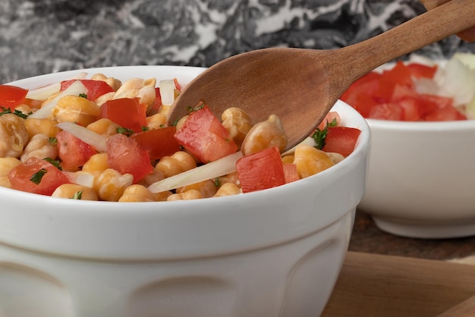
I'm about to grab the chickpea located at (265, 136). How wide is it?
1.1 cm
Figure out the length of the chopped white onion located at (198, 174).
2.9 cm
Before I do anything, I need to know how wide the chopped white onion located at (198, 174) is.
0.4 cm
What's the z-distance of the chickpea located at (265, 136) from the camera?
34.2 cm
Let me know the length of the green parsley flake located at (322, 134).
1.1 cm
